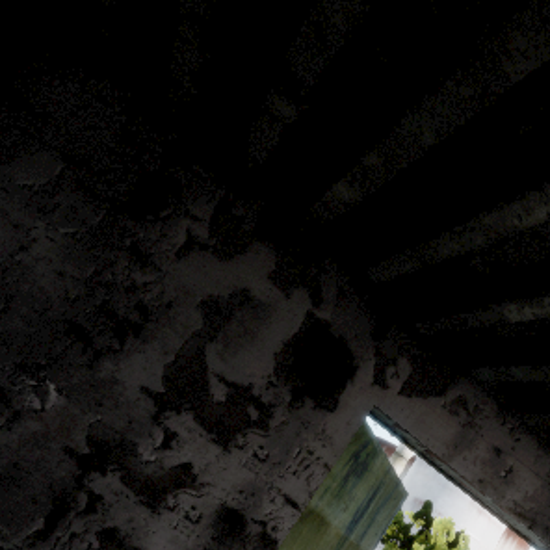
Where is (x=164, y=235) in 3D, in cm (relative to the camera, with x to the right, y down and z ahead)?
(-67, -24, 376)

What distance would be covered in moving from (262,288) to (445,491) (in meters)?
69.1

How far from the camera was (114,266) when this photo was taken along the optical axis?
366 cm

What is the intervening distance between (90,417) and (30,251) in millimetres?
1009

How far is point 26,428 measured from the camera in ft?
11.2

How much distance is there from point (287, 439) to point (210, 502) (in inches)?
23.3

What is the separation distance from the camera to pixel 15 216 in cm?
359

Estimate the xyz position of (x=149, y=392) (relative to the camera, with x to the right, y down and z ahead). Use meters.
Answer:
(-0.74, 0.71, 3.58)

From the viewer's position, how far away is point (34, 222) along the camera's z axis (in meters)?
3.60

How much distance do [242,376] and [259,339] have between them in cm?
26

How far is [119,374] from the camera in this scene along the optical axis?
356cm

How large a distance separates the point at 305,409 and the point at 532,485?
1811 mm

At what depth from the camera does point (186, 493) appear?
3533 millimetres

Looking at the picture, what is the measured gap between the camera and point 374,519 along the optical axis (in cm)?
564

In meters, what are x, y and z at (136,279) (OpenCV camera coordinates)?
(-0.82, 0.04, 3.68)

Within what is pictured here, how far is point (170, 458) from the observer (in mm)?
3546

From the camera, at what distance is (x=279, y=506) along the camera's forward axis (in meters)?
3.64
